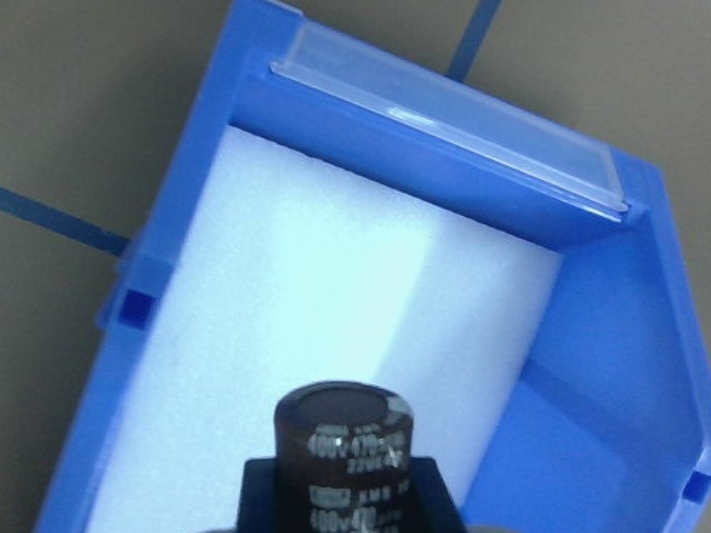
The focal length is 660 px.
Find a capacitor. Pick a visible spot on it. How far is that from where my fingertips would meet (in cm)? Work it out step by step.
Where the fingertips would meet: pixel (339, 498), depth ≈ 16.0 cm
Capacitor: pixel (345, 433), depth ≈ 13.0 cm
Forward = object depth − fingertip depth = 13.0 − 16.0 = -3.0 cm
Right of the fingertips ≈ -0.1 cm
Down from the fingertips ≈ -2.4 cm
Straight-line distance = √(forward² + right² + down²) = √((-3.0)² + (-0.1)² + (-2.4)²) = 3.8 cm
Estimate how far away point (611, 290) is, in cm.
30.5
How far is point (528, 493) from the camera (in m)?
0.318
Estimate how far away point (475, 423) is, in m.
0.347
